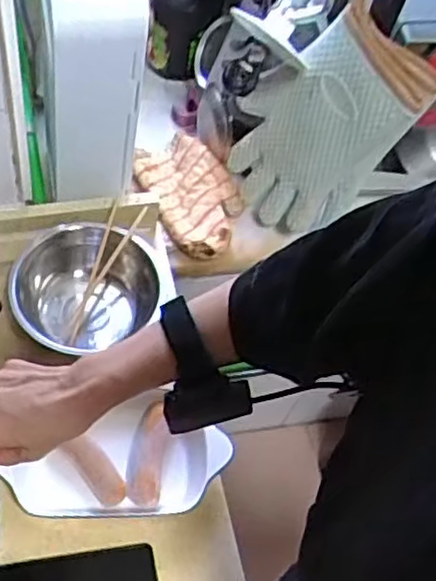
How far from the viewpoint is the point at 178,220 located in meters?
0.95

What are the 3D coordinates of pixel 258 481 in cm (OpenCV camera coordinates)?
(8.6, 40.9, 142.2)

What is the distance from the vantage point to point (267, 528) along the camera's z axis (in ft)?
4.65

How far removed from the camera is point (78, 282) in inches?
31.85

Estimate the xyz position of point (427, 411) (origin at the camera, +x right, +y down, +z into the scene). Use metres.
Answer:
(0.112, 0.068, 0.384)

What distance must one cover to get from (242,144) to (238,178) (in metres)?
0.06

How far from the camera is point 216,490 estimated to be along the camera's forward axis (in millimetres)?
688

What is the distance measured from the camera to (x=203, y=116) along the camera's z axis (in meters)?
0.99

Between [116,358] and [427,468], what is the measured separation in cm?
24.1

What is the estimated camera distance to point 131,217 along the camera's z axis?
839mm

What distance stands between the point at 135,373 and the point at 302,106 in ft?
1.57

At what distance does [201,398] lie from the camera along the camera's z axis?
1.737 feet

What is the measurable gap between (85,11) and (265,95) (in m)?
0.31

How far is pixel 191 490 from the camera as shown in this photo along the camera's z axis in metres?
0.66

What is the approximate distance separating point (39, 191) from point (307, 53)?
383mm

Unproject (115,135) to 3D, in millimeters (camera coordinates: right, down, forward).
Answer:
(-130, -183, 869)

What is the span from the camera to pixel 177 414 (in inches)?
20.93
